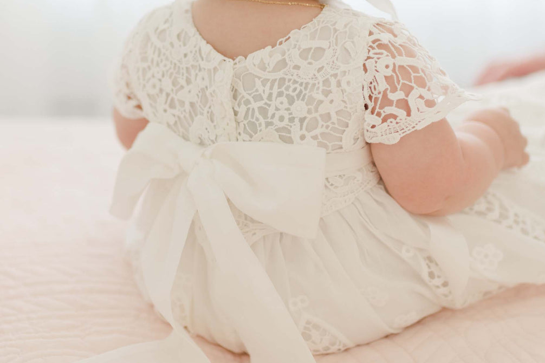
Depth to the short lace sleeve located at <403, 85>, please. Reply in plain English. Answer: The distance between the camera and the short lace sleeve located at <403, 85> comes out to 0.659 meters.
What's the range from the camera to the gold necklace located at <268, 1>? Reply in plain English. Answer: Along the camera's viewing axis, the gold necklace located at <268, 1> is 0.689 meters out.
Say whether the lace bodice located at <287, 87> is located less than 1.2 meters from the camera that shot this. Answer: yes
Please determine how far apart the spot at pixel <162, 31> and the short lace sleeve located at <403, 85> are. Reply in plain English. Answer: From the spot at pixel <162, 31> to the short lace sleeve located at <403, 85> it is 0.198 meters.
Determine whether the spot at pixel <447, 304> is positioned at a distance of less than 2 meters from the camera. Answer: yes
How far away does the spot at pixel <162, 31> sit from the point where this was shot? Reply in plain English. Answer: The distance between the lens and the spot at pixel <162, 31> is 0.742 meters.
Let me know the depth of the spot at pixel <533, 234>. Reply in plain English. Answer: The distance between the camera and the spot at pixel <533, 234> comes out to 0.746 meters.
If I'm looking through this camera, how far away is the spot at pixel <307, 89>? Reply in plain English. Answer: Relative to the camera, the spot at pixel <307, 89> sits at a depth of 0.666 meters.
